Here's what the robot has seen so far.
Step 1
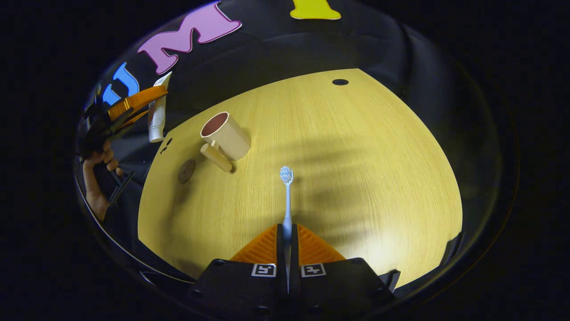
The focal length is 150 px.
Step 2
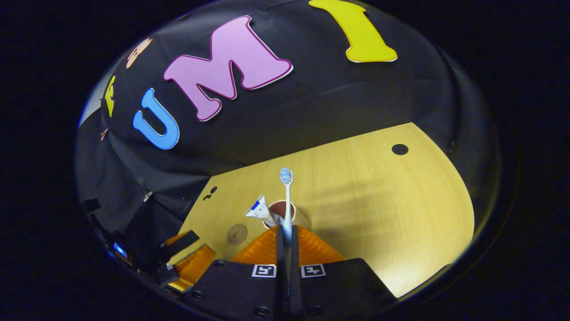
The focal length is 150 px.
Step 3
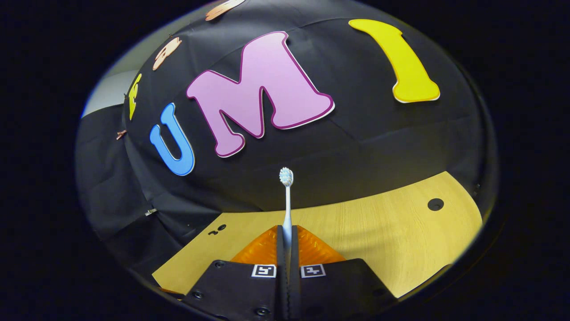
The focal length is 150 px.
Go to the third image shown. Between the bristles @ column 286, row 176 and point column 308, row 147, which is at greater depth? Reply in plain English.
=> Point column 308, row 147 is the farther one.
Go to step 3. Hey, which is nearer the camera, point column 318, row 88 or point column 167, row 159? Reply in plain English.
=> Point column 318, row 88 is in front.
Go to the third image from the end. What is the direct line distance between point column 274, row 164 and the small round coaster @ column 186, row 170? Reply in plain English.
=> Roughly 31.4 centimetres.
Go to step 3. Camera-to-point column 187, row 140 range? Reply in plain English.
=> Roughly 42.1 centimetres.
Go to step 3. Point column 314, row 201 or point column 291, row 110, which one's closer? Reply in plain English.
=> Closer: point column 291, row 110
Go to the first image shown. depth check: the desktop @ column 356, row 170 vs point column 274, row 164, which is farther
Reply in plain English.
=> Point column 274, row 164.
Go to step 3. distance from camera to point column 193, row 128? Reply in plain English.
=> That's 39.0 centimetres.
